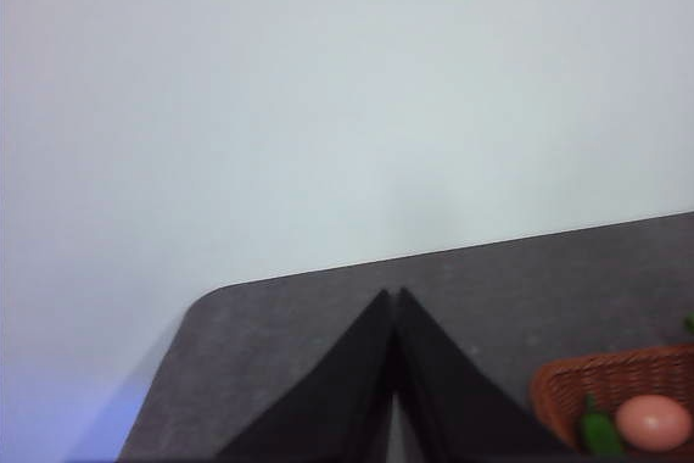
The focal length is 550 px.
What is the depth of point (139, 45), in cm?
67.6
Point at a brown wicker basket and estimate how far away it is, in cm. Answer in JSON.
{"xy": [655, 371], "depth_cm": 48.6}
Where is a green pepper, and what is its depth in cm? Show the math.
Pixel: (598, 431)
Endpoints: (581, 433), (611, 421)
Size in pixels = √((611 - 581)² + (433 - 421)²) = 32 px
True size ≈ 2.7 cm
Depth = focal length · true size / size in pixels = 550 · 2.7 / 32 = 46.4 cm
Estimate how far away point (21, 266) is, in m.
0.772
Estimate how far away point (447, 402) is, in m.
0.077
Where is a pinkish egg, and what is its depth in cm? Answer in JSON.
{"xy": [651, 423], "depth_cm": 44.1}
